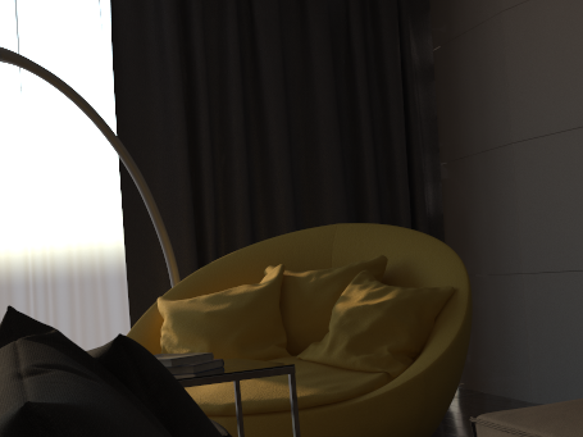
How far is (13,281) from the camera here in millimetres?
6063

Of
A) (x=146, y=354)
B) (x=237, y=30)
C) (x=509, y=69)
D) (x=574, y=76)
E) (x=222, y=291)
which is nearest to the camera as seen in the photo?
(x=146, y=354)

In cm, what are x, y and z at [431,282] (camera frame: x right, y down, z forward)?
(56, 26, 451)

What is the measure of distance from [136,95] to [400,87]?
161 centimetres

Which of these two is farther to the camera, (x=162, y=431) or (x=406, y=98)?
(x=406, y=98)

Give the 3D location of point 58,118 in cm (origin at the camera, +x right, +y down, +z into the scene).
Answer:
(-121, -52, 619)

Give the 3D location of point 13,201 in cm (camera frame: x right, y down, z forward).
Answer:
(-142, -8, 608)

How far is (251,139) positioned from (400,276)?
2022mm

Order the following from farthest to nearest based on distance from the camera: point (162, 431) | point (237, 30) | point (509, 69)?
point (237, 30)
point (509, 69)
point (162, 431)

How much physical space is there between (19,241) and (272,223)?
1.35 metres

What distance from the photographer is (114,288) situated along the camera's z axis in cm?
629

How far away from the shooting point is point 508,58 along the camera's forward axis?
595 cm

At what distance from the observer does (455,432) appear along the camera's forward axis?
16.9 ft

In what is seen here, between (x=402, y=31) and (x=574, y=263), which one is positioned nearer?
(x=574, y=263)

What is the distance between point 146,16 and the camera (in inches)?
243

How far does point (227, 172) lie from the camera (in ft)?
20.8

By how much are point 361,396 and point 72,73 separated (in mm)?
3072

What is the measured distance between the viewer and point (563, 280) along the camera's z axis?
5.59m

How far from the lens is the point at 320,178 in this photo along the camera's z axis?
6.57m

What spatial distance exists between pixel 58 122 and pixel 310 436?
114 inches

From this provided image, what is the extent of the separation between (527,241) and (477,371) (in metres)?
1.09

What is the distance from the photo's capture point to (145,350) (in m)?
1.28

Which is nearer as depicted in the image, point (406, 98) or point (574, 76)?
point (574, 76)
